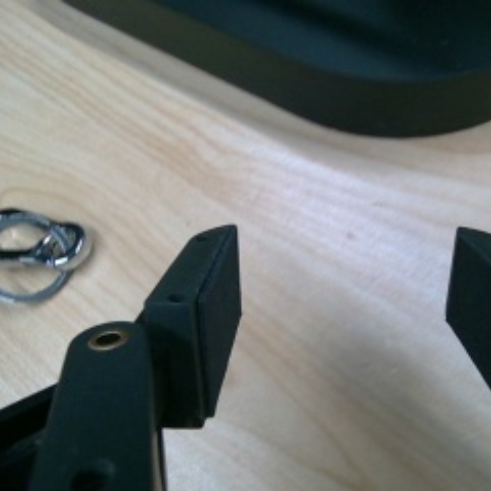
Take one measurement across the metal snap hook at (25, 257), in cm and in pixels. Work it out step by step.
True size ≈ 3.2 cm
Edge pixels: (14, 301), (37, 214)
Size in the image = √((37 − 14)² + (301 − 214)²) = 90 px
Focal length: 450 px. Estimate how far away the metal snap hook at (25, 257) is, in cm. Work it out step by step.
Distance = focal length × true size ÷ size in the image = 450 × 3.2 ÷ 90 = 16.0 cm
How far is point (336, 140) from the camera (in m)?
0.171
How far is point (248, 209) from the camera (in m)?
0.162
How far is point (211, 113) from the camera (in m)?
0.183
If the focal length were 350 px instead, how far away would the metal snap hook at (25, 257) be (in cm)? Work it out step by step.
Distance = focal length × true size ÷ size in the image = 350 × 3.2 ÷ 90 = 12.4 cm
